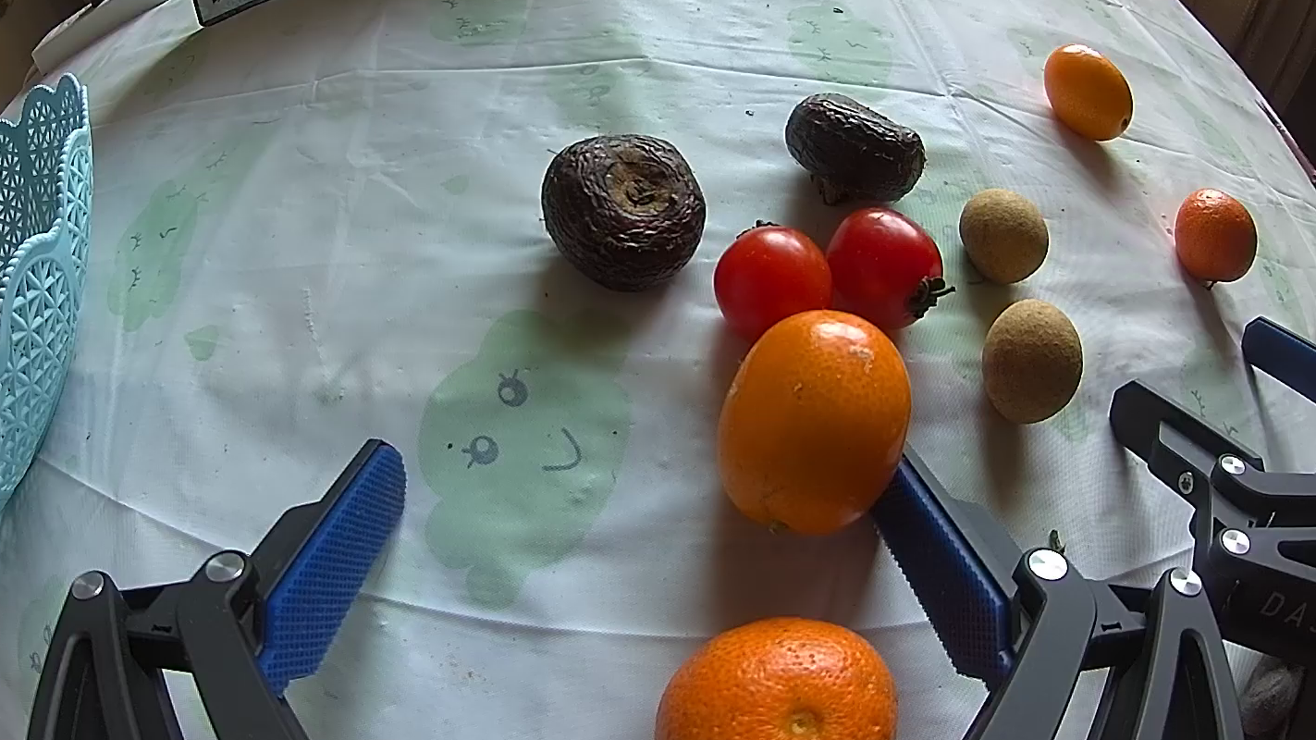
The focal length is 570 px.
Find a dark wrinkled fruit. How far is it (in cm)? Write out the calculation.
Position in the image: (624, 200)
Edges: (588, 139), (660, 282)
Size in pixels = sqrt((660 - 588)^2 + (282 - 139)^2) = 160 px
Physical size ≈ 3.9 cm
Depth = focal length * physical size / size in pixels = 570 * 3.9 / 160 = 13.9 cm
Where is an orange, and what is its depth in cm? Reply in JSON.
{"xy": [778, 722], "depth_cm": 6.1}
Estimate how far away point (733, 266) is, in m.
0.119
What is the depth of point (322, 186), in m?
0.161
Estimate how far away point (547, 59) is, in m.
0.195
